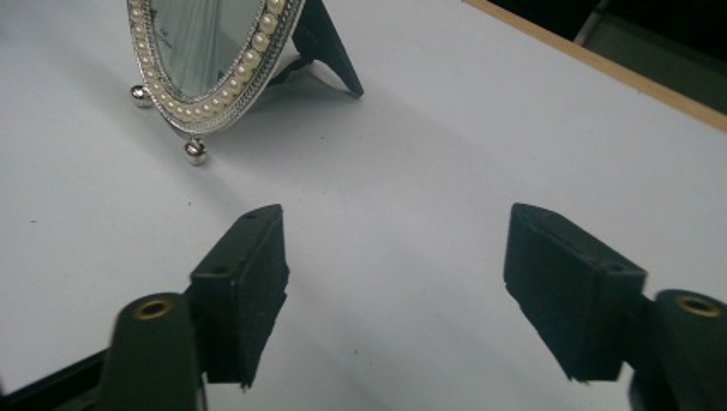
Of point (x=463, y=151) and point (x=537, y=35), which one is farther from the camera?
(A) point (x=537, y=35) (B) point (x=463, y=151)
A

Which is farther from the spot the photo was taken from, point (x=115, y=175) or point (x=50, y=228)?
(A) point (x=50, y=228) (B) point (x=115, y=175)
B

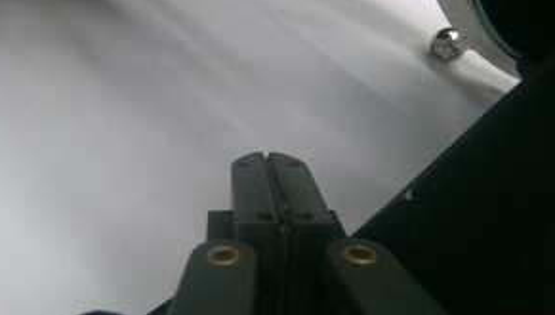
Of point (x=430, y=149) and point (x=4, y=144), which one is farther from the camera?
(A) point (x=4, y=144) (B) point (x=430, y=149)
B

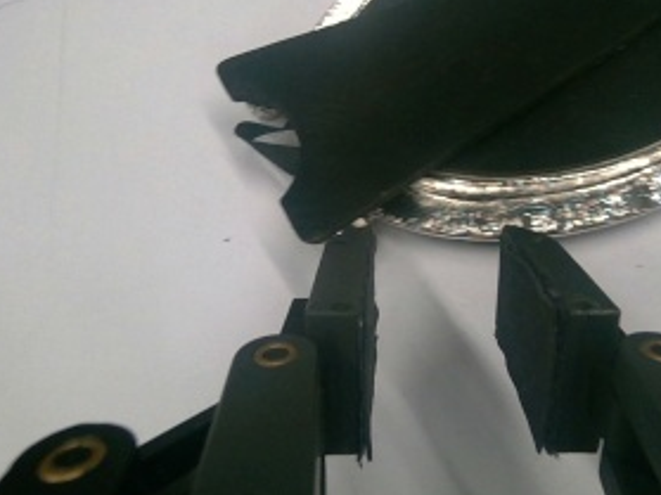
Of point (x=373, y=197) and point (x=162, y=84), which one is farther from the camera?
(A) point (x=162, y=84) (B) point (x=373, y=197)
A

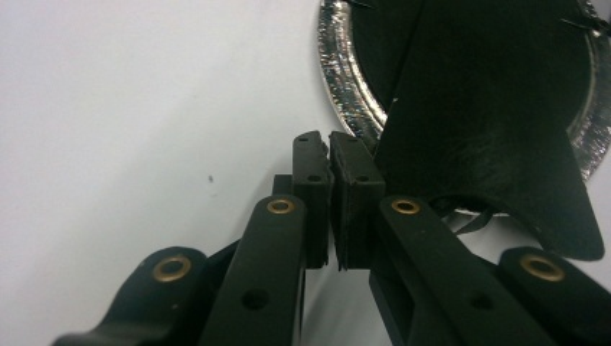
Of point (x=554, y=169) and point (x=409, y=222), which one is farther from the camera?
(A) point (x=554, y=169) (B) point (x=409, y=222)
A

